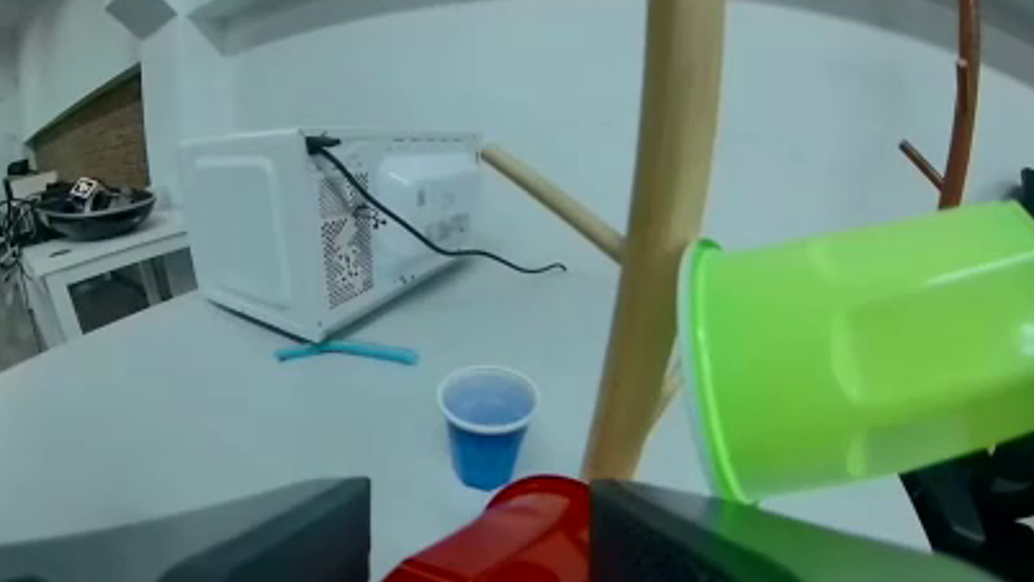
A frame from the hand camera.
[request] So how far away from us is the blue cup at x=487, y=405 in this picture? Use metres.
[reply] about 0.294 metres
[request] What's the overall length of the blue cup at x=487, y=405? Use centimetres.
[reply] about 8.7 centimetres
